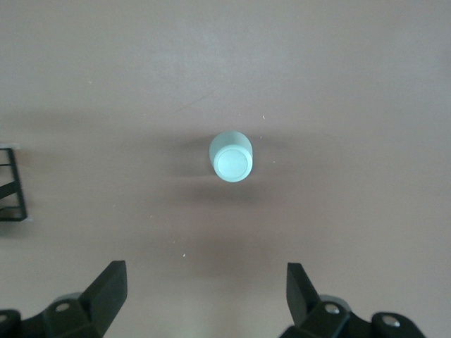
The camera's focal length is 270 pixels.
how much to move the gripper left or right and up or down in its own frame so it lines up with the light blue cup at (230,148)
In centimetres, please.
Right 1.8 centimetres, up 6.4 centimetres

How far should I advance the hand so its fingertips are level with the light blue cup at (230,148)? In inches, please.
Roughly 9.1 inches

